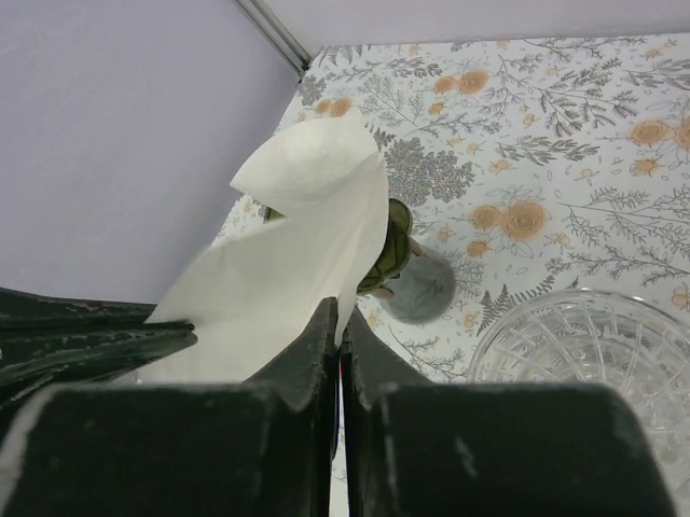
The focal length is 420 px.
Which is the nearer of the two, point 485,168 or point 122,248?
point 485,168

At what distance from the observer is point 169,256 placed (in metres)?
0.748

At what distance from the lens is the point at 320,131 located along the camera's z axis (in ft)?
1.058

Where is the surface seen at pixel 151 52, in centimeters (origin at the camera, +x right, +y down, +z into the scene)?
(-29.0, -31.5, 63.4)

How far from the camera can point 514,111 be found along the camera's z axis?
1.645 feet

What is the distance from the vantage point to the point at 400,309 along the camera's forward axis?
1.487 ft

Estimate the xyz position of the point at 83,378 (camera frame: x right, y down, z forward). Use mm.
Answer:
(-80, 37, 130)

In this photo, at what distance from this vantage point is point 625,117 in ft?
1.404

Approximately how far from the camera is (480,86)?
1.781 ft

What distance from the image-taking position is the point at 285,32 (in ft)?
2.511

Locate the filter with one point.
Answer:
[292,242]

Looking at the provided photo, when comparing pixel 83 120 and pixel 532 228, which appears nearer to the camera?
pixel 532 228

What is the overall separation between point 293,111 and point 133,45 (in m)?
0.262

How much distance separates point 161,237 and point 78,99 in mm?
241

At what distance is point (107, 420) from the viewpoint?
33 mm

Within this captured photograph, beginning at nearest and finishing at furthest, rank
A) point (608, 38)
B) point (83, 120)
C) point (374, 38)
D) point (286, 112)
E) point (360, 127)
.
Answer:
point (360, 127) < point (608, 38) < point (83, 120) < point (374, 38) < point (286, 112)

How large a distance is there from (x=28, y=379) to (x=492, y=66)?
0.587 metres

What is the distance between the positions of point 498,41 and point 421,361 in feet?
1.406

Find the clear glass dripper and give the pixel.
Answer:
(587, 344)
